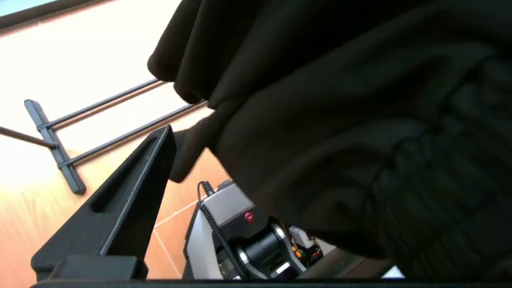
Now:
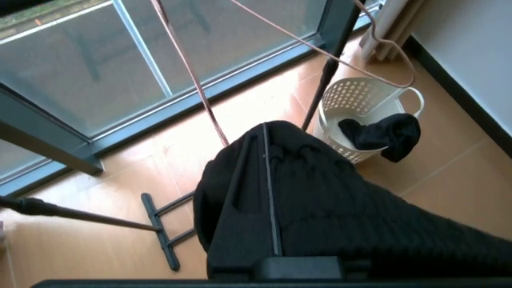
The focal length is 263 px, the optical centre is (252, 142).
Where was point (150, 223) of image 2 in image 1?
[39, 137]
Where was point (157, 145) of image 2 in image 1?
[46, 35]
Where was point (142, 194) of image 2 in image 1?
[26, 101]
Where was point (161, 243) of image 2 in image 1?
[57, 162]
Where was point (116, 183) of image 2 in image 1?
out of view
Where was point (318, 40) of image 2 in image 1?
out of view
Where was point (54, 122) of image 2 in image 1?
out of view
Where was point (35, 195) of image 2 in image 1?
out of view
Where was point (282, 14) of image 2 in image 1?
out of view
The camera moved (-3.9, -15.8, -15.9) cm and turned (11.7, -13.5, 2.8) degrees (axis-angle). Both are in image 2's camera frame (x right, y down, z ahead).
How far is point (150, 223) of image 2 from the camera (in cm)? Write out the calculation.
Match in image 1: (39, 137)
Lens distortion: small
Corrected for the turn = (39, 137) rotated by (-11.7, 13.5, -2.8) degrees = (125, 196)
Disparity in y = 196 - 223 = -27 px
Pixels from centre = 196 - 142 = 54 px
Depth = (focal length * move down - pixels from centre * move ahead) / disparity = (263 * (-15.8) - 54 * (-15.9)) / (-27) = (-4155.4 - (-858.6)) / (-27) = -3296.8 / (-27) = 122.1 cm
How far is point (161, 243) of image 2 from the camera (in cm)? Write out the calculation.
Match in image 1: (57, 162)
Lens distortion: small
Corrected for the turn = (57, 162) rotated by (-11.7, 13.5, -2.8) degrees = (137, 219)
Disparity in x = 137 - 161 = -24 px
Pixels from centre = 137 - 252 = -115 px
Depth = (focal length * move right - pixels from centre * move ahead) / disparity = (263 * (-3.9) - (-115) * (-15.9)) / (-24) = (-1025.7 - 1828.5) / (-24) = -2854.2 / (-24) = 118.9 cm
